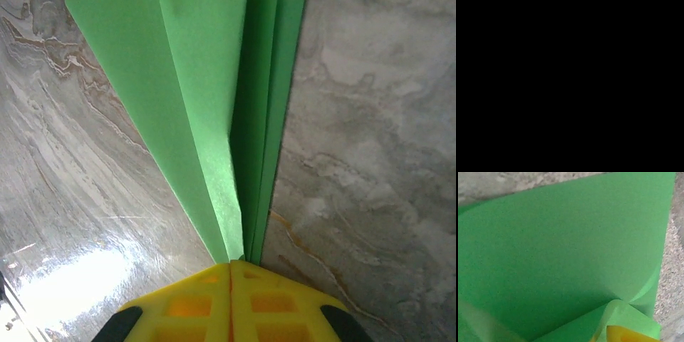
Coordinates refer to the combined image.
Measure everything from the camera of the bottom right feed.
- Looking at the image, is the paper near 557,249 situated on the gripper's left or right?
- left
